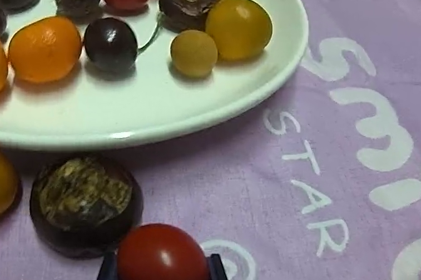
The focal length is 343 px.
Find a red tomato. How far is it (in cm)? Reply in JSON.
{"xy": [164, 279], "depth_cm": 10.2}
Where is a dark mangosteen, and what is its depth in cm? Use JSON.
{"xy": [85, 202], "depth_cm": 11.5}
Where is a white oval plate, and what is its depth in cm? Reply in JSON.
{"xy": [106, 133], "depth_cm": 11.7}
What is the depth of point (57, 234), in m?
0.114
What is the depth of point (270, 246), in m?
0.137
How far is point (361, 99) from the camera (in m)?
0.187
